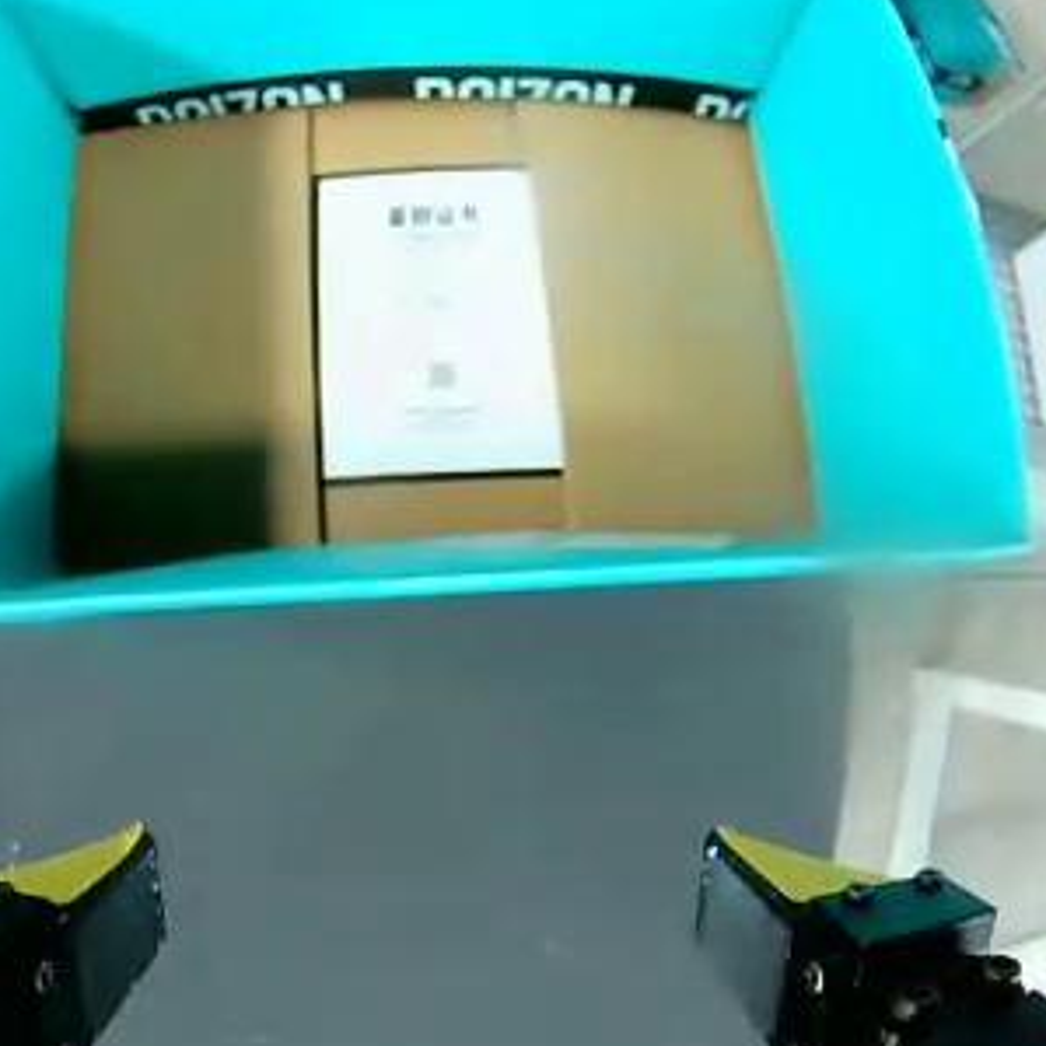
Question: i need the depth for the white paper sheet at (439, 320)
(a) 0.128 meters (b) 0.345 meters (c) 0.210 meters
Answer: b

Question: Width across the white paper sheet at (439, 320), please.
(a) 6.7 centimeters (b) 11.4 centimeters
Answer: b

